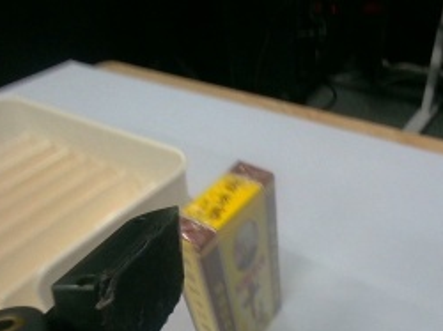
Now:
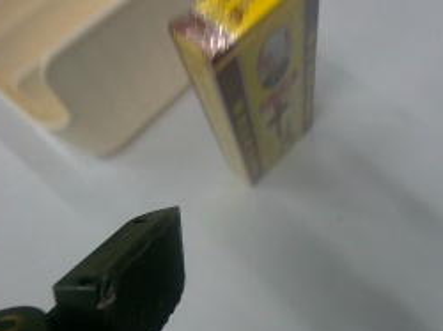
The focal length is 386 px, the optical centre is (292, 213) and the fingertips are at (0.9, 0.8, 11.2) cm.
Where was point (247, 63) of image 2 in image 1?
[225, 248]
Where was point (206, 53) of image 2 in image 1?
[194, 242]
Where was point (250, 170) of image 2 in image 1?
out of view
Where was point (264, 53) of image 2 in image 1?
[238, 240]
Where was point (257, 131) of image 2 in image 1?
[235, 312]
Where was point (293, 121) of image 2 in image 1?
[264, 301]
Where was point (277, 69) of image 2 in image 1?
[248, 254]
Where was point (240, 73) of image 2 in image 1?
[220, 258]
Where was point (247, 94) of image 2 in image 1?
[225, 276]
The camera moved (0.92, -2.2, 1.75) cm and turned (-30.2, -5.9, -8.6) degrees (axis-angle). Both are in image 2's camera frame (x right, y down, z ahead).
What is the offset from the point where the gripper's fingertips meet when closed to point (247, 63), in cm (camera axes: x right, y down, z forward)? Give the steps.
Same point in image 1: (225, 248)
Lens distortion: small
Corrected for the turn = (225, 248) rotated by (30.2, 5.9, 8.6) degrees = (273, 26)
Disparity in y = 26 - 63 = -37 px
Pixels from centre = 26 - 213 = -187 px
Depth = (focal length × move down - pixels from centre × move ahead) / disparity = (386 × (-2.2) - (-187) × 1.75) / (-37) = (-849.2 - (-327.25)) / (-37) = -521.95 / (-37) = 14.1 cm
Right of the camera = (x - centre x) × depth / focal length = (247 - 292) × 14.1 / 386 = -1.6 cm
Down from the camera = (y - centre y) × depth / focal length = (63 - 213) × 14.1 / 386 = -5.5 cm
Offset = (right, down, depth) - fingertips = (-1.6, -5.5, 14.1) - (0.9, 0.8, 11.2) = (-2.5, -6.3, 2.9) cm
Between the fingers? no
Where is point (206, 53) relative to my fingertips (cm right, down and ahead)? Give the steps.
Same point in image 1: (194, 242)
Lens distortion: small
Corrected for the turn = (194, 242) rotated by (30.2, 5.9, 8.6) degrees = (240, 14)
Disparity in y = 14 - 53 = -39 px
Pixels from centre = 14 - 213 = -199 px
Depth = (focal length × move down - pixels from centre × move ahead) / disparity = (386 × (-2.2) - (-199) × 1.75) / (-39) = (-849.2 - (-348.25)) / (-39) = -500.95 / (-39) = 12.8 cm
Right of the camera = (x - centre x) × depth / focal length = (206 - 292) × 12.8 / 386 = -2.9 cm
Down from the camera = (y - centre y) × depth / focal length = (53 - 213) × 12.8 / 386 = -5.3 cm
Offset = (right, down, depth) - fingertips = (-2.9, -5.3, 12.8) - (0.9, 0.8, 11.2) = (-3.8, -6.1, 1.6) cm
Between the fingers? no
